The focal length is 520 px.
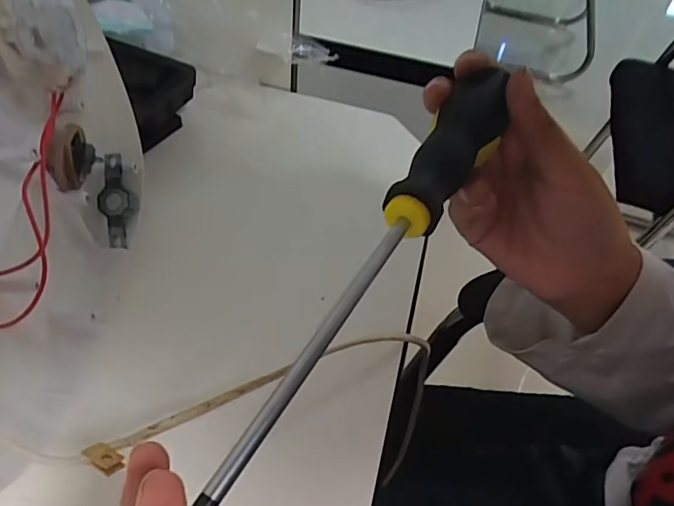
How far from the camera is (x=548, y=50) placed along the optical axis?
8.231 ft

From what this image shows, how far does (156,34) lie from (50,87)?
0.670ft

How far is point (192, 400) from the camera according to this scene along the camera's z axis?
26.3cm

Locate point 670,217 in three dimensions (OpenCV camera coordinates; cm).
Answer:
(55.4, -6.0, 86.0)

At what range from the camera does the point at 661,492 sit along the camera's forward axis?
27.7 cm

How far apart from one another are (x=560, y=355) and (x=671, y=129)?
1207 millimetres

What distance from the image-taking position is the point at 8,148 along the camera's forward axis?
0.243 m

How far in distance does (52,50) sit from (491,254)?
0.750ft

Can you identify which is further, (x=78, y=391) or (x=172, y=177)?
(x=172, y=177)

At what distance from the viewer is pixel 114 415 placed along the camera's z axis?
0.834 feet

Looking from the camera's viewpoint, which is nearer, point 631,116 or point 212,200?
point 212,200

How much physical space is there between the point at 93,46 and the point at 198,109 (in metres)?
0.154

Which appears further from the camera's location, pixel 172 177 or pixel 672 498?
pixel 172 177

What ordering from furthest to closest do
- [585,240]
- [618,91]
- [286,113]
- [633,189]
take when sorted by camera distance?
[633,189] > [618,91] > [286,113] > [585,240]

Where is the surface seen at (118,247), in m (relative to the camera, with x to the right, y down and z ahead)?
(-0.131, -0.003, 0.310)

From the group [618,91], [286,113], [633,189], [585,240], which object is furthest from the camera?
[633,189]

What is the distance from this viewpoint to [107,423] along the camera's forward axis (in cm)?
25.1

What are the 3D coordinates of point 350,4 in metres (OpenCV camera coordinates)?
(0.017, -0.322, 0.671)

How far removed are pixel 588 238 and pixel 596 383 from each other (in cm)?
12.5

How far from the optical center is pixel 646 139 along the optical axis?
49.15 inches

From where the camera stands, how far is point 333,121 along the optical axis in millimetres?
489

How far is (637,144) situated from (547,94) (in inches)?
30.42

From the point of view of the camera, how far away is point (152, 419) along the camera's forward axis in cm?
25.7
